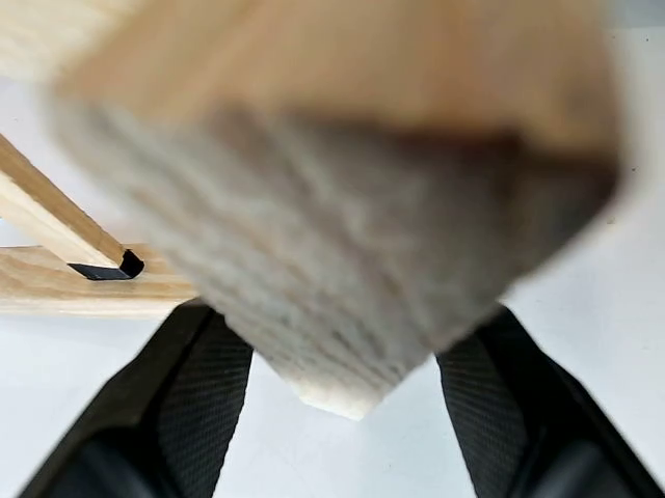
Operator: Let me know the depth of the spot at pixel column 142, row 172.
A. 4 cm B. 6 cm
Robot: B
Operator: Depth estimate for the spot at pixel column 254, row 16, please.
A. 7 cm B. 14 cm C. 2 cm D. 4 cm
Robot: A
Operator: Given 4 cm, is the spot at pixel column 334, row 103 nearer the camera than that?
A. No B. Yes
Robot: A
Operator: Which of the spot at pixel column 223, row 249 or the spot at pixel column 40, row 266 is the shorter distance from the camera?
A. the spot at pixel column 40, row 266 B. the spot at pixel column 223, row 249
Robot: B
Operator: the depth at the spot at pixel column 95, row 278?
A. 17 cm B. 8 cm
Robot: A
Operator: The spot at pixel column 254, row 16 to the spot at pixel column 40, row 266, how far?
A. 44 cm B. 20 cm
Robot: B
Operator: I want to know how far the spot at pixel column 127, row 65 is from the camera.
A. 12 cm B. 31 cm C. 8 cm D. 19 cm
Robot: C
